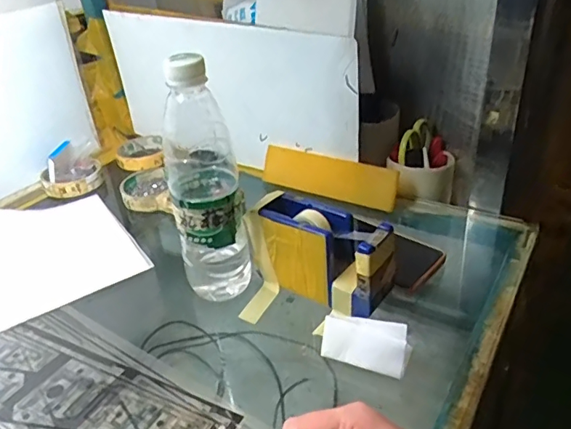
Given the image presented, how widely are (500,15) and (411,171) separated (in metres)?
0.203

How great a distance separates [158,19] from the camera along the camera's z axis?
2.311 feet

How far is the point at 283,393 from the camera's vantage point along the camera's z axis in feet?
2.024

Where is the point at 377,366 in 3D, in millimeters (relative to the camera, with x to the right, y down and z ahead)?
(72, 120, 402)

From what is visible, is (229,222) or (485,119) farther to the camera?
(485,119)

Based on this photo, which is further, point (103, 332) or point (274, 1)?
point (274, 1)

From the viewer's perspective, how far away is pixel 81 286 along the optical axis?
54.3 centimetres

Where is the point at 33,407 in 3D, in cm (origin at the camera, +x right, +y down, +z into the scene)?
(-20.0, 15.3, 40.6)

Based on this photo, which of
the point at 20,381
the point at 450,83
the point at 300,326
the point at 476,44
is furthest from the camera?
the point at 300,326

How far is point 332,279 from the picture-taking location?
0.456 metres

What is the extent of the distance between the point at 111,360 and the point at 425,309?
419 millimetres

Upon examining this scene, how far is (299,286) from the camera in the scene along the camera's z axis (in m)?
0.485

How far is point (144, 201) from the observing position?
0.662m

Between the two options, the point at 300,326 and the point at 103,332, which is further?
the point at 300,326

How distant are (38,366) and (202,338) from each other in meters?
0.249

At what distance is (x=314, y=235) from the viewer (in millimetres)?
443

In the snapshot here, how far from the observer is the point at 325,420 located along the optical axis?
29.2 cm

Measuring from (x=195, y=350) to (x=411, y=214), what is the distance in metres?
0.322

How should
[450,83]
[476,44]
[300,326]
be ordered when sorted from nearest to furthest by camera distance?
[476,44] < [450,83] < [300,326]

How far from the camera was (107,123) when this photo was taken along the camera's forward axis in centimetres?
86.9

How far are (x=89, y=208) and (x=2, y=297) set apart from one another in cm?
18.3

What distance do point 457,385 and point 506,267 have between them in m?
0.151

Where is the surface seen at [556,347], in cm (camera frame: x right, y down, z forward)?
(67.0, 32.7, 125.9)
